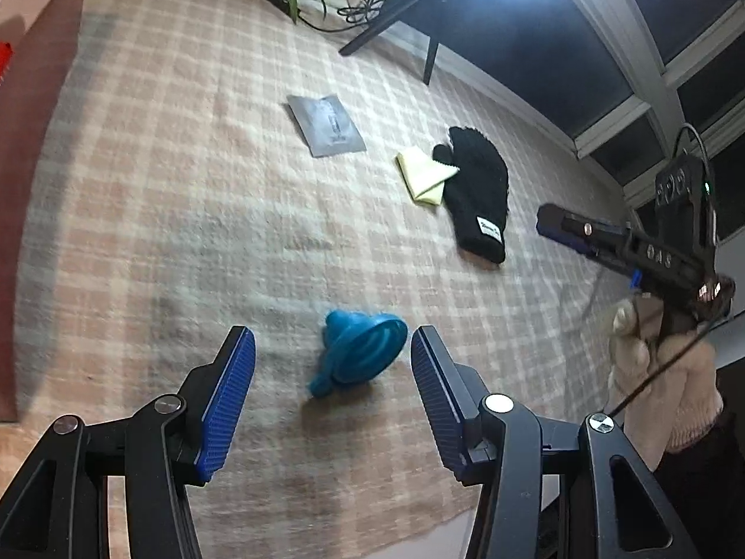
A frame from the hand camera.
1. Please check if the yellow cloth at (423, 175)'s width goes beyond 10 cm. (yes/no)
No
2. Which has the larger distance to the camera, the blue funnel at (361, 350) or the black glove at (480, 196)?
The black glove
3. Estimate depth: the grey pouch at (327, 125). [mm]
About 348 mm
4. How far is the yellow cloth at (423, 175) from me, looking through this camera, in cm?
About 38.5 cm
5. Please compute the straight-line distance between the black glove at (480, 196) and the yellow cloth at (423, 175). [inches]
About 3.3 in
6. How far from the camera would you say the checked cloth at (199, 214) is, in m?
About 0.243 m
